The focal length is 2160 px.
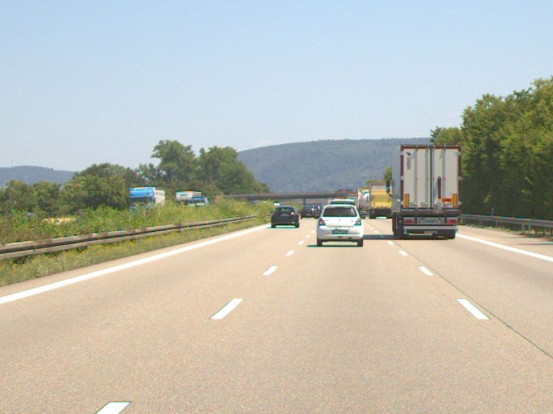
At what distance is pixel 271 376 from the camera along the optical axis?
18615 mm

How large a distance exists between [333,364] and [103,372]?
7.26 ft

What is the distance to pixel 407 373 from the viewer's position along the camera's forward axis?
19.2 m

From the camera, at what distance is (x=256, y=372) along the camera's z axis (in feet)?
63.2

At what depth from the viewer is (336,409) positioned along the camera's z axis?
51.8 ft

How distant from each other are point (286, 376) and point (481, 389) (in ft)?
6.61

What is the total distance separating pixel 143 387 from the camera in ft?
57.9

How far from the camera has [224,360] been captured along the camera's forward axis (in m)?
20.4

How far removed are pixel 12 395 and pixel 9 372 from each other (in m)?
2.20

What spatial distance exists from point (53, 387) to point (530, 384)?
3.94 meters

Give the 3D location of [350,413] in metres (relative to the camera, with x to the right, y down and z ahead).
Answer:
(0.54, 1.48, 15.57)

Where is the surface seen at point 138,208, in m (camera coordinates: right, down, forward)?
(-4.92, 0.05, 77.26)

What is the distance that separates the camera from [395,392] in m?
17.2

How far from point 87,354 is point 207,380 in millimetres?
3262

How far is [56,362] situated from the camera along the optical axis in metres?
20.1

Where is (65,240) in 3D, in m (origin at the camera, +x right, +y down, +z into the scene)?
(-4.86, 0.78, 50.08)

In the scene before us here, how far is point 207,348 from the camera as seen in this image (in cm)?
2229
